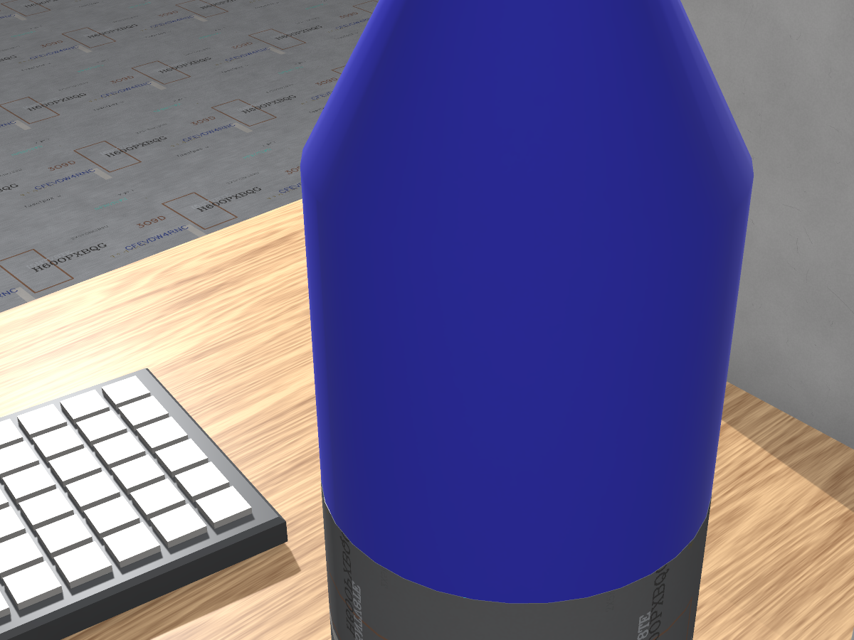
**Question:** Distance of point 835,264 relative to point 180,404 in meters? Round it.
**Answer:** 0.28 m

**Question:** how far away is point 811,157 from point 583,99
I need it in meters. Round it.
**Answer:** 0.33 m

**Question:** Calculate the distance from point 346,186 to point 211,468. I need it in meters. Round it.
**Answer:** 0.31 m

**Question:** I need to know: is point 211,468 over 0.3 m from the camera? True or false?
**Answer:** true

